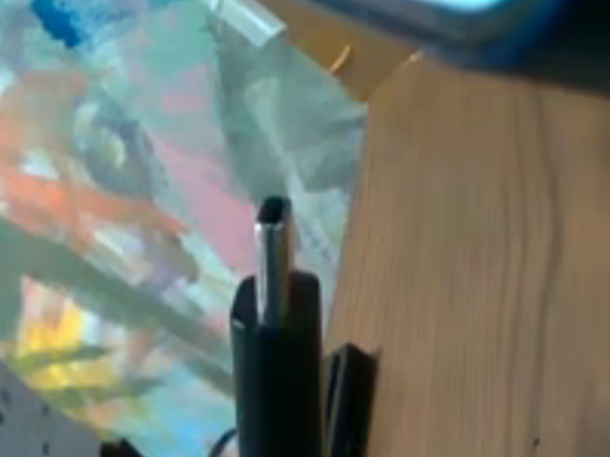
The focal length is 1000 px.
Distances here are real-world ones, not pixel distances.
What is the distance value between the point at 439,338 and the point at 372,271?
0.138 meters

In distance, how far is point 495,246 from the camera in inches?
24.29

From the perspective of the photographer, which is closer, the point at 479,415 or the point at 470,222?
the point at 479,415

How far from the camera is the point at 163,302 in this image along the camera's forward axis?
125.8cm

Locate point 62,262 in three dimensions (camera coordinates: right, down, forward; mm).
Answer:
(-305, 42, 1244)

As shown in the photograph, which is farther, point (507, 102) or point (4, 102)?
point (4, 102)

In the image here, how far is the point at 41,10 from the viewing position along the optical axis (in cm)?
98.6

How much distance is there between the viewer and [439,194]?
71.8cm

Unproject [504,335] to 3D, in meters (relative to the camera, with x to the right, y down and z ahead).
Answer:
(0.109, 0.059, 0.554)

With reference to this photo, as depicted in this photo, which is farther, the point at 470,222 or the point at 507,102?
the point at 507,102

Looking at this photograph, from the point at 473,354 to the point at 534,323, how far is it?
0.046 m

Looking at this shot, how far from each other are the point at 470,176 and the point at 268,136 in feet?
1.264

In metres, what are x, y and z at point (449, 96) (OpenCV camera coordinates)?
(0.117, -0.108, 0.813)

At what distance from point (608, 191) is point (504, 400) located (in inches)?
5.16

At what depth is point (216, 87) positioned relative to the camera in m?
1.014

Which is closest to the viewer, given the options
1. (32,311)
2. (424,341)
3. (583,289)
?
(583,289)

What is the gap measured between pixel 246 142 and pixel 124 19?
0.182 m

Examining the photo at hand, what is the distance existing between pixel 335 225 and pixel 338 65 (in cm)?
21.5

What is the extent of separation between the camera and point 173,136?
1.070 metres

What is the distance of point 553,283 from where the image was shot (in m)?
0.545

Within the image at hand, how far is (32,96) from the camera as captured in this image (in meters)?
1.066

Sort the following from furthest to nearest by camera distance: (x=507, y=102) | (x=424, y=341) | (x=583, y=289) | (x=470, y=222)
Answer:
(x=507, y=102)
(x=470, y=222)
(x=424, y=341)
(x=583, y=289)

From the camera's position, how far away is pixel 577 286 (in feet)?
1.725
